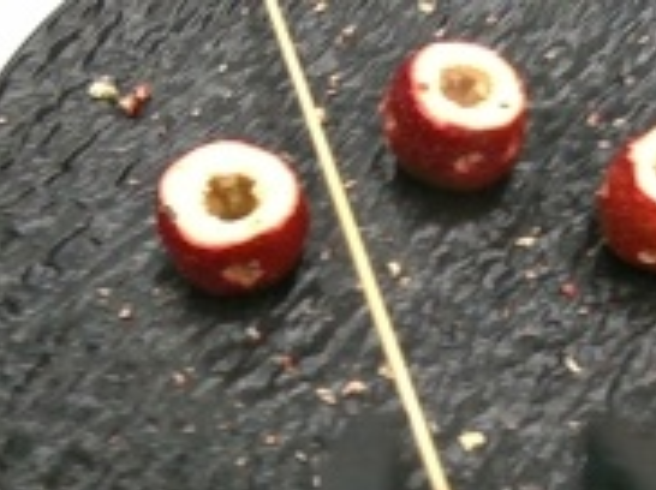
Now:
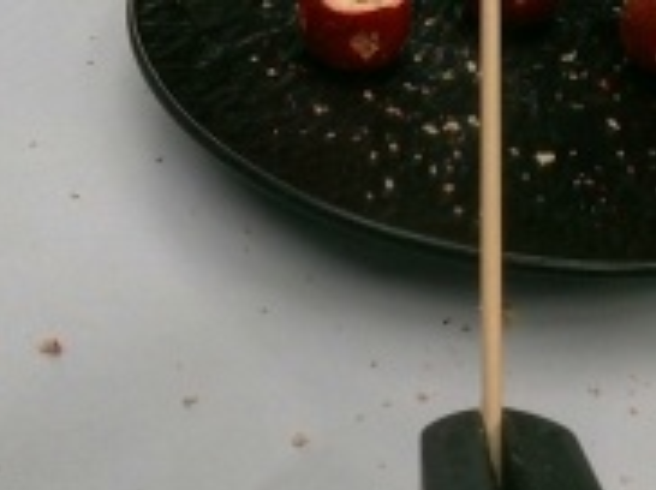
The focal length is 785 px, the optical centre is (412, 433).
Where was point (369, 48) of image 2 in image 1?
[250, 275]
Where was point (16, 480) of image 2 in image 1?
out of view
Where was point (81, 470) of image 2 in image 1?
out of view
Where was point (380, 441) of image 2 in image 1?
out of view
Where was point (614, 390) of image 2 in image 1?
out of view
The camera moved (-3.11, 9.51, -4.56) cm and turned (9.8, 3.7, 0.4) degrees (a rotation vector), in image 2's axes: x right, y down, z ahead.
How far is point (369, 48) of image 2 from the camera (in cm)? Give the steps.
Same point in image 1: (250, 275)
Lens distortion: small
With the camera's turn undone = (250, 275) rotated by (-9.8, -3.7, -0.4) degrees = (199, 411)
Shift in y = 411 - 48 = 363 px
Pixels from centre = 411 - 433 = -22 px
Depth = (focal length * move down - pixels from centre * move ahead) / shift = (785 * 9.51 - (-22) * (-4.56)) / 363 = (7465.35 - 100.32) / 363 = 7365.03 / 363 = 20.3 cm
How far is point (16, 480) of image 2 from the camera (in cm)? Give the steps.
Same point in image 1: out of view, so can't triangulate
Estimated depth ~ 14.4 cm
